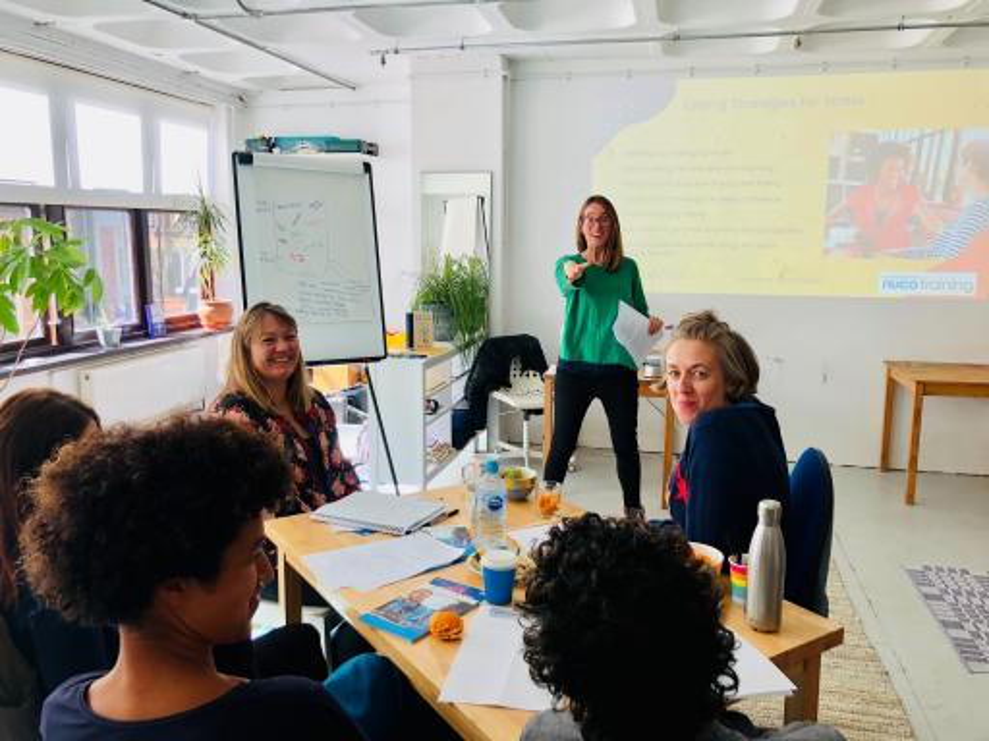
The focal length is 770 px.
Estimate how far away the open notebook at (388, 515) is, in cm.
185.4
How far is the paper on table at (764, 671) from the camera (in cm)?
116.1
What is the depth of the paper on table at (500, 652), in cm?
119.0
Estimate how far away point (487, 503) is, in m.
1.75
